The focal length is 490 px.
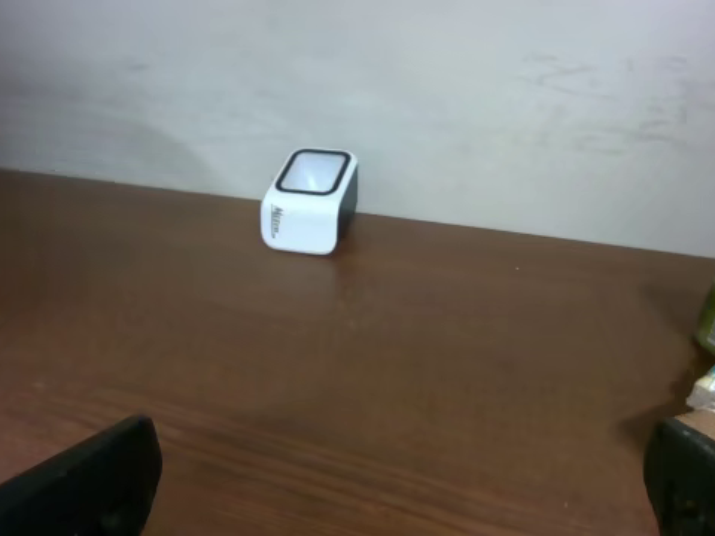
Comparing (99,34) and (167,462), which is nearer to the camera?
(167,462)

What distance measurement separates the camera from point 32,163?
821 millimetres

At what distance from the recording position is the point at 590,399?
0.343 m

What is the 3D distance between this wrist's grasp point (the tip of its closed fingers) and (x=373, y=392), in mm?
270

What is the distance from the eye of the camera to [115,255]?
0.562 m

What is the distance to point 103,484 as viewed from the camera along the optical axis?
8.2 cm

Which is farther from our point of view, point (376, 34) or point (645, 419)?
point (376, 34)

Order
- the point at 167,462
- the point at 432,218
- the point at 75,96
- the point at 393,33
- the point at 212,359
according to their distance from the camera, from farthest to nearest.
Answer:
the point at 75,96 > the point at 432,218 > the point at 393,33 > the point at 212,359 > the point at 167,462

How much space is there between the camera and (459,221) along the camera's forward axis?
625 mm

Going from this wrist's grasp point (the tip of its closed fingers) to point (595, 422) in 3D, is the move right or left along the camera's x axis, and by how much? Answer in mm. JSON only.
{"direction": "right", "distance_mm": 158}

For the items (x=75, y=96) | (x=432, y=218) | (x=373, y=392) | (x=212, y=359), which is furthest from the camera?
(x=75, y=96)

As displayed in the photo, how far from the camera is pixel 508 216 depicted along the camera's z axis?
60.1 cm

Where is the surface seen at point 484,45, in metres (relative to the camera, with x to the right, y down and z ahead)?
(0.142, -0.247, 0.523)

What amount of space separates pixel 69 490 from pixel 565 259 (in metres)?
0.542

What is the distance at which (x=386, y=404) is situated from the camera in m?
0.347

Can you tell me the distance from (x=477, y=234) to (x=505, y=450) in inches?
13.35

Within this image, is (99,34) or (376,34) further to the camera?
(99,34)

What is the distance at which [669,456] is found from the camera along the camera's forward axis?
0.082 metres

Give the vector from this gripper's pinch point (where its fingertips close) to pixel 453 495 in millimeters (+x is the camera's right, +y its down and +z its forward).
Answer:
(49, 99, 186)

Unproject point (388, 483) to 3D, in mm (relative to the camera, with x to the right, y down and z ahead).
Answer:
(19, 129, 289)

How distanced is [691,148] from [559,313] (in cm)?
25.3

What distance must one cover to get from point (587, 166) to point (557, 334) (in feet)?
0.779

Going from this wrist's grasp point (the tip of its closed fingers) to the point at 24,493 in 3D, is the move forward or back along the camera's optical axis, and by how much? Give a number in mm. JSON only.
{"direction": "back", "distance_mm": 26}

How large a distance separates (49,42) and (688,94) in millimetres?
819

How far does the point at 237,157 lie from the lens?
0.690 metres

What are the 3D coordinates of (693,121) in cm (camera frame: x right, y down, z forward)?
(35.9, -15.7, 48.5)

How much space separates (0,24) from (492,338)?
0.799m
